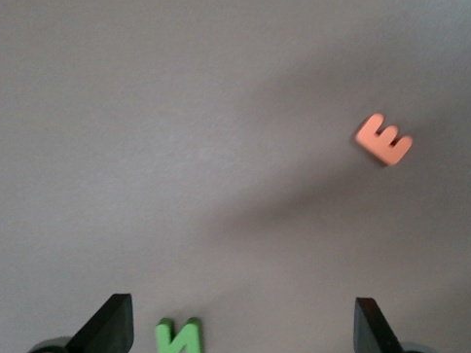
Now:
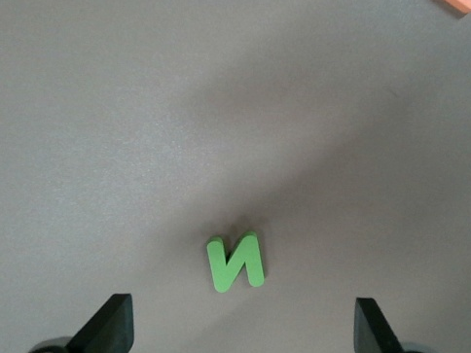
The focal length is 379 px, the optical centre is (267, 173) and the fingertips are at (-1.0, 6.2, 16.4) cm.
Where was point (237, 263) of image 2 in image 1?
[180, 344]
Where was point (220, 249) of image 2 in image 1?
[166, 331]
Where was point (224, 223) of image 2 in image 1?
[172, 308]
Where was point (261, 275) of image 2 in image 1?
out of view
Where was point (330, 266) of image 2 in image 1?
out of view
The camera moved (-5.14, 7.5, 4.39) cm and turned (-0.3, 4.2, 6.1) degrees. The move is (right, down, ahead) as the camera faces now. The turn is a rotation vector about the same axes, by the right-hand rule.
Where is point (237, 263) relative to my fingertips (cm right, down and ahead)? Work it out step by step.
Same point in image 1: (180, 344)
Lens distortion: small
Without the rotation = (180, 344) rotated by (0.3, -4.2, -6.1) degrees = (170, 355)
Disparity in y = 355 - 263 = 92 px
Pixels from centre = 355 - 173 = 182 px
Depth = (focal length · move down - pixels from centre · move ahead) / disparity = (379 · 7.5 - 182 · 4.39) / 92 = (2842.5 - 798.98) / 92 = 2043.52 / 92 = 22.2 cm
Right of the camera = (x - centre x) · depth / focal length = (237 - 267) · 22.2 / 379 = -1.8 cm
Down from the camera = (y - centre y) · depth / focal length = (263 - 173) · 22.2 / 379 = 5.3 cm
From the fingertips = (right, down, depth) - fingertips = (-1.8, 5.3, 22.2) - (-1.0, 6.2, 16.4) = (-0.8, -0.9, 5.8) cm
Is that point where the fingertips would close? no
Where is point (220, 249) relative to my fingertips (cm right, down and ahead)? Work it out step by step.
Same point in image 1: (166, 331)
Lens distortion: small
Without the rotation = (166, 331) rotated by (0.3, -4.2, -6.1) degrees = (154, 343)
Disparity in y = 343 - 249 = 94 px
Pixels from centre = 343 - 173 = 170 px
Depth = (focal length · move down - pixels from centre · move ahead) / disparity = (379 · 7.5 - 170 · 4.39) / 94 = (2842.5 - 746.3) / 94 = 2096.2 / 94 = 22.3 cm
Right of the camera = (x - centre x) · depth / focal length = (220 - 267) · 22.3 / 379 = -2.8 cm
Down from the camera = (y - centre y) · depth / focal length = (249 - 173) · 22.3 / 379 = 4.5 cm
From the fingertips = (right, down, depth) - fingertips = (-2.8, 4.5, 22.3) - (-1.0, 6.2, 16.4) = (-1.8, -1.7, 5.9) cm
Is that point where the fingertips would close? no
